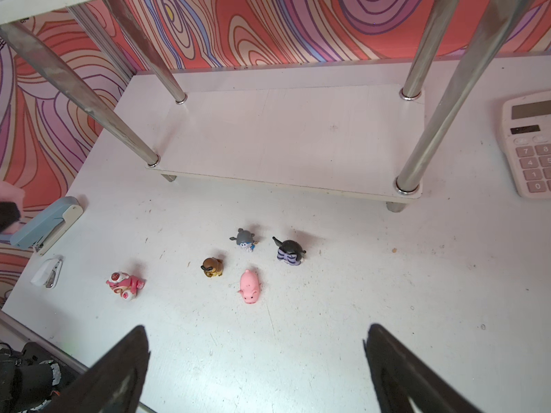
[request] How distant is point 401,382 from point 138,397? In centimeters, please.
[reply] 9.2 centimeters.
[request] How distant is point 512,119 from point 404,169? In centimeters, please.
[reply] 22.5 centimeters.
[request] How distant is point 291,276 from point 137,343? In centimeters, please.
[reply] 32.9 centimeters.
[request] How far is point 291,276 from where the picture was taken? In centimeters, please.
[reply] 39.6 centimeters.
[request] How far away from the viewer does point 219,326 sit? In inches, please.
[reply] 15.2 inches.
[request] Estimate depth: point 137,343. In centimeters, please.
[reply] 8.2 centimeters.
